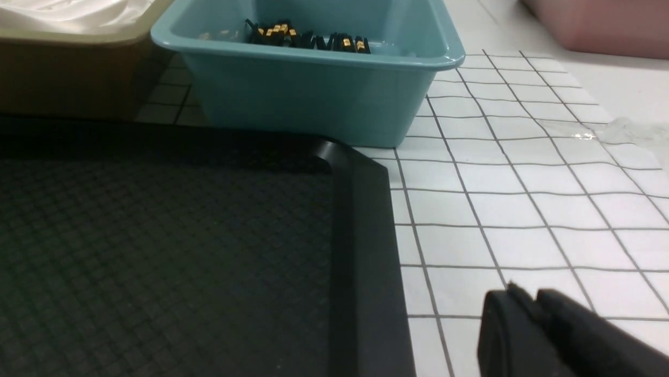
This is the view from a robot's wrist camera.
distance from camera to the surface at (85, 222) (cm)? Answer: 32.2
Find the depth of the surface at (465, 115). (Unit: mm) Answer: 472
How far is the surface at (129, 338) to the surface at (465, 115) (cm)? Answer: 35.2
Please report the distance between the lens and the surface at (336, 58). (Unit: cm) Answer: 33.9
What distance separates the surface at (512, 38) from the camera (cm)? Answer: 64.9
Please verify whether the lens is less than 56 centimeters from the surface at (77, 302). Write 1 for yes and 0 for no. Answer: 1
